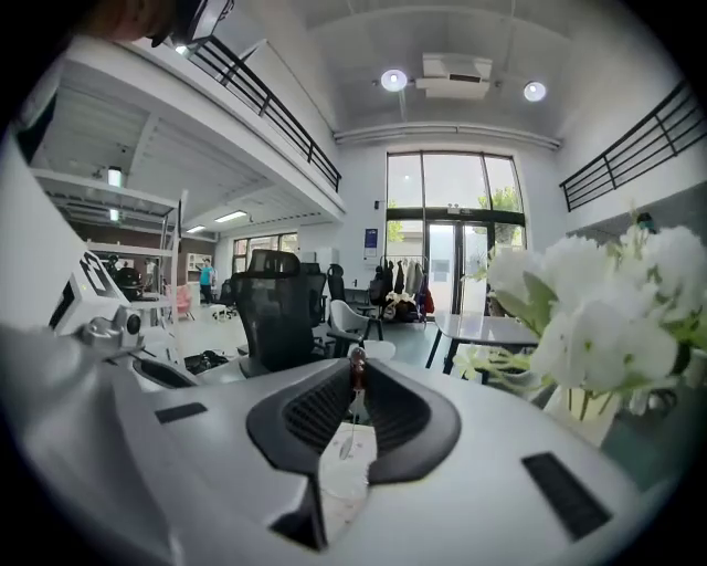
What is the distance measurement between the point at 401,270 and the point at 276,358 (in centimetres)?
310.2

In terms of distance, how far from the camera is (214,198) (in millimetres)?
2771

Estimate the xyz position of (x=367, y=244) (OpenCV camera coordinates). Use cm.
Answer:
(22.6, -81.3, 384.9)

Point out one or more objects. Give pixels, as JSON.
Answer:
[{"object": "thin spoon", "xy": [358, 368]}]

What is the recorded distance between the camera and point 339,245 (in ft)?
13.268

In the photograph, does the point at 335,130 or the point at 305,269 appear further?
the point at 335,130

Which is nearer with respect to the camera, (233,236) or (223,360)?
(223,360)

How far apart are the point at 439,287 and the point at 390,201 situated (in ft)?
7.867

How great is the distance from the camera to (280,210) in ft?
12.651

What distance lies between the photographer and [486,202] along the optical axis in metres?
3.201

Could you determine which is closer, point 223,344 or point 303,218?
point 223,344

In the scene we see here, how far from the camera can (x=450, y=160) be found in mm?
3458

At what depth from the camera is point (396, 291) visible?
3.585 metres

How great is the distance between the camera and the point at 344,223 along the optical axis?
4015mm

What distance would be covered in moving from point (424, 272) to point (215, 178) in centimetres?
457.6

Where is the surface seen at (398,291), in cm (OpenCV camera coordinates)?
(88.6, 25.8, 357.1)

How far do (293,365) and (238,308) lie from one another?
47.7 cm

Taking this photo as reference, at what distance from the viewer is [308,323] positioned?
1.073 m
